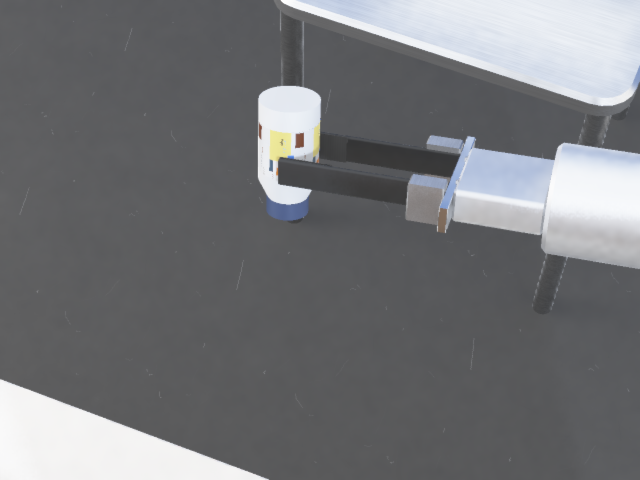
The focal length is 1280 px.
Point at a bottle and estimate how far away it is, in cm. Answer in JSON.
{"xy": [287, 139], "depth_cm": 86.5}
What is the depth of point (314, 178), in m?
0.869
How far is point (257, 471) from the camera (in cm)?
165.1
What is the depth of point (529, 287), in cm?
181.1
